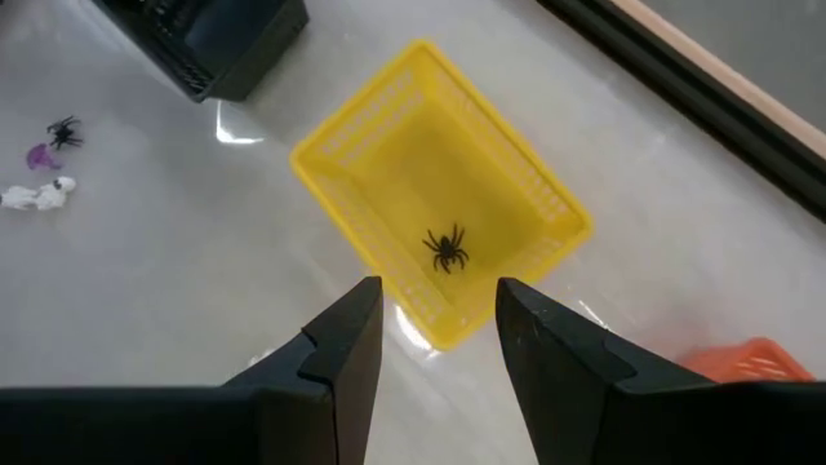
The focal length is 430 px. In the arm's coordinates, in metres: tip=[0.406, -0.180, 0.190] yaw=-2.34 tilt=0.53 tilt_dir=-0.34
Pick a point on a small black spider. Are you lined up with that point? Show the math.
Small black spider: pixel (61, 129)
Where the gripper would land: (492, 291)
Offset right in the picture ≈ -0.363 m
Offset up in the picture ≈ 0.136 m
Picture right, in the arm's axes = (cos(yaw), sin(yaw)) = (cos(-2.34), sin(-2.34)) = (-0.696, -0.718)
Picture up, in the arm's axes = (-sin(yaw), cos(yaw)) = (0.718, -0.696)
Move = offset right × picture right + offset up × picture up = -0.363 × (-0.696, -0.718) + 0.136 × (0.718, -0.696) = (0.350, 0.166) m
Target = tip + move = (0.406, -0.180) + (0.350, 0.166) = (0.756, -0.014) m
Distance to move = √(0.350² + 0.166²) = 0.387 m
Lined up (within 0.02 m)? 0.387 ≥ 0.02, so no
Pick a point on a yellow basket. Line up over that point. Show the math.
Yellow basket: pixel (414, 165)
Where the gripper would land: (492, 291)
Offset right in the picture ≈ -0.052 m
Offset up in the picture ≈ 0.088 m
Picture right, in the arm's axes = (cos(yaw), sin(yaw)) = (cos(-2.34), sin(-2.34)) = (-0.696, -0.718)
Picture up, in the arm's axes = (-sin(yaw), cos(yaw)) = (0.718, -0.696)
Move = offset right × picture right + offset up × picture up = -0.052 × (-0.696, -0.718) + 0.088 × (0.718, -0.696) = (0.099, -0.024) m
Target = tip + move = (0.406, -0.180) + (0.099, -0.024) = (0.505, -0.204) m
Distance to move = √(0.099² + (-0.024)²) = 0.102 m
Lined up before moving (within 0.02 m)? 0.102 ≥ 0.02, so no
